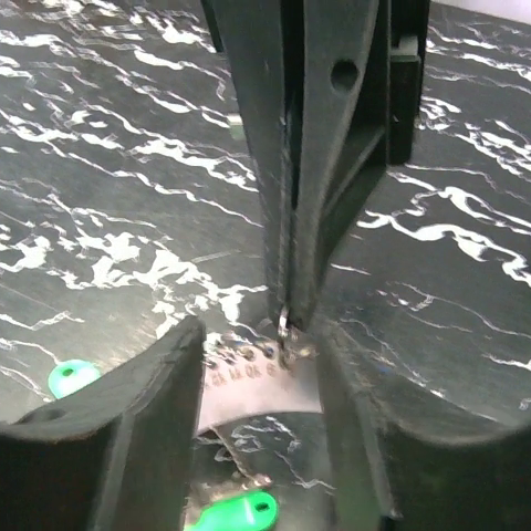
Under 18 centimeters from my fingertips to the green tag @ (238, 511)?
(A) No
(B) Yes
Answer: (B)
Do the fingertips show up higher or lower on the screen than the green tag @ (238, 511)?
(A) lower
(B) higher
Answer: (B)
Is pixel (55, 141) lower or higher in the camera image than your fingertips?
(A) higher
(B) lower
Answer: (A)
